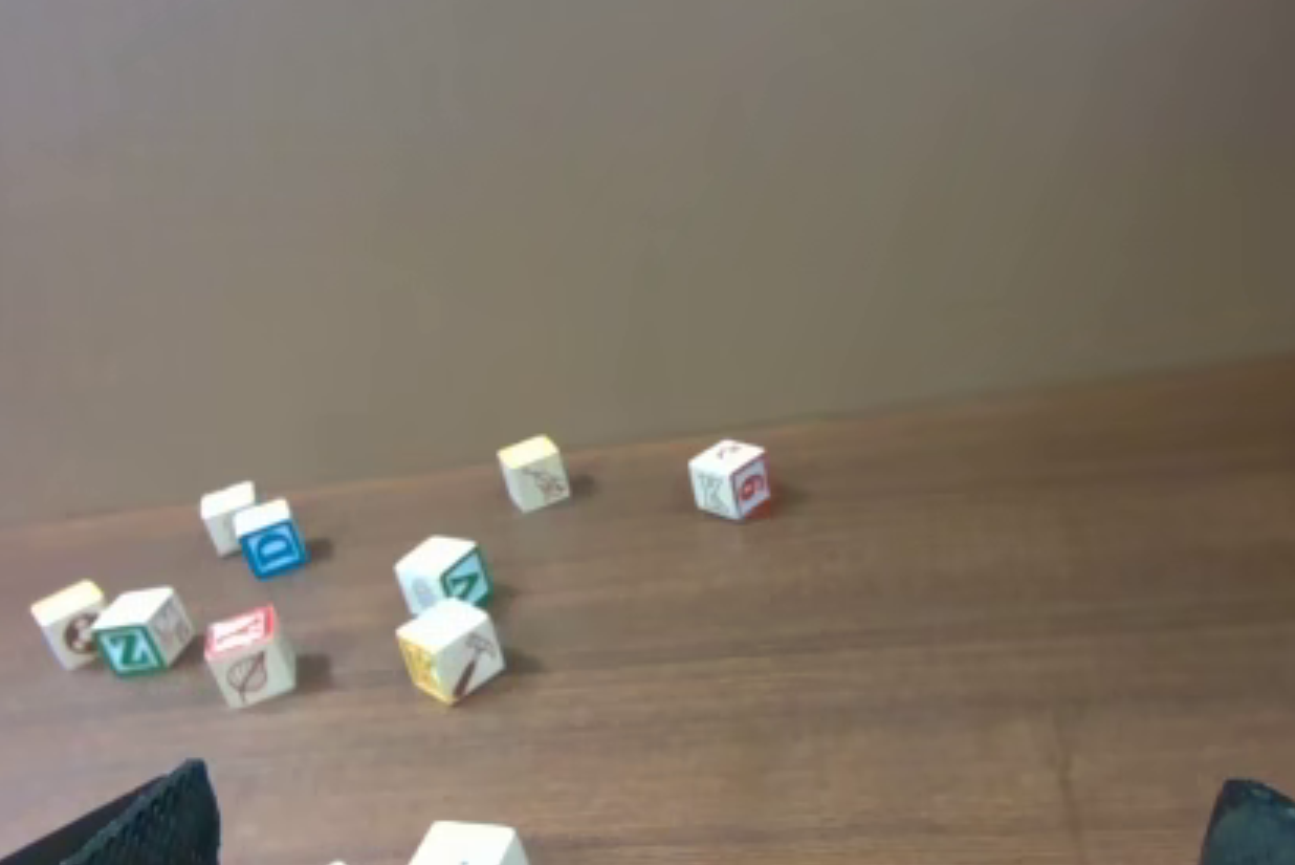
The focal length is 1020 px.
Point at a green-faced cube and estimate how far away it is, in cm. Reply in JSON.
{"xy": [444, 570], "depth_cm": 48.2}
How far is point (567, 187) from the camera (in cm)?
58.4
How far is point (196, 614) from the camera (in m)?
0.548
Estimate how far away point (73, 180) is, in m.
0.605
